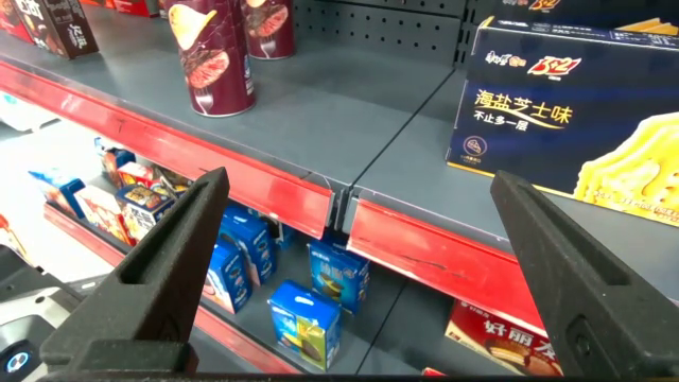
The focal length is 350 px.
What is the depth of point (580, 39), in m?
0.211
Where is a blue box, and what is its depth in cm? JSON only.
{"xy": [305, 313], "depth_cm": 51.0}
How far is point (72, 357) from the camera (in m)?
0.061
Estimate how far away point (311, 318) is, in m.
0.504
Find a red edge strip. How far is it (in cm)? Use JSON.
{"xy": [220, 330], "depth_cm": 65.1}
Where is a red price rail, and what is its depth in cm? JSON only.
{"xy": [422, 224], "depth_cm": 25.2}
